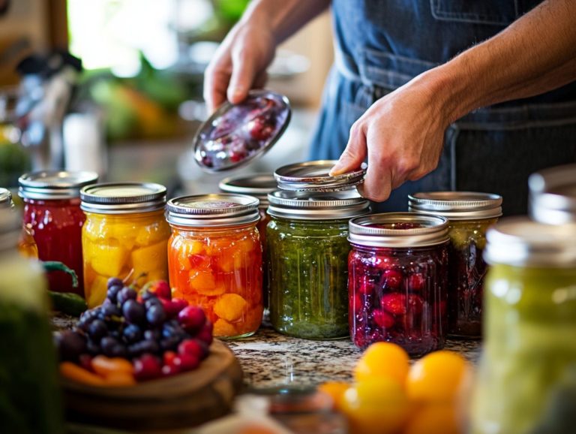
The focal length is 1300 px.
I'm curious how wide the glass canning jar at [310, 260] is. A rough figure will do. 7 cm
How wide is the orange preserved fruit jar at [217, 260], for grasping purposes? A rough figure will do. 8 cm
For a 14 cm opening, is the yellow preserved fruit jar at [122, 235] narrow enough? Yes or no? Yes
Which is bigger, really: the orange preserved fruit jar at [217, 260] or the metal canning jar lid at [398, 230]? The orange preserved fruit jar
